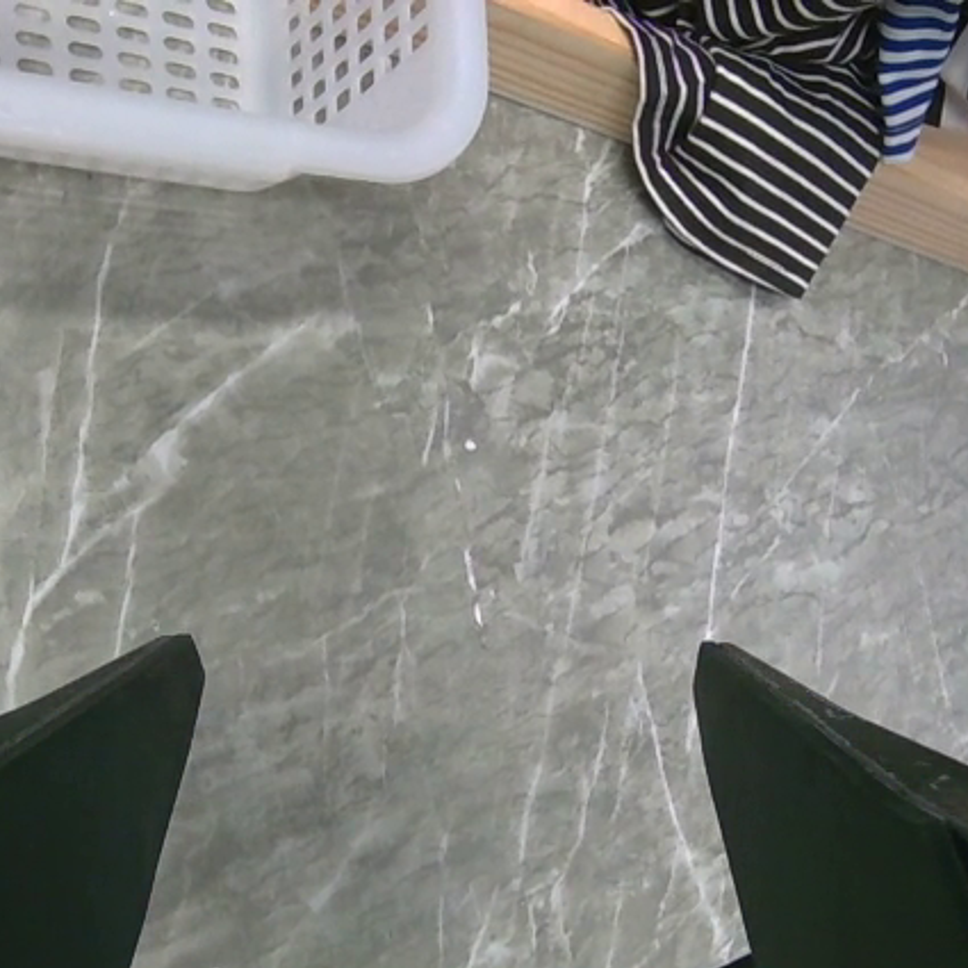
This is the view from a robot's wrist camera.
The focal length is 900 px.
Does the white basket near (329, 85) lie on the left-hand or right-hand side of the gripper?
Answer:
Horizontally, the white basket is offset from the gripper to the left.
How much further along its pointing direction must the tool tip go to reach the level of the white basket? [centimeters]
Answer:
The approach depth from the fingertips to the white basket is about 23.6 centimeters.
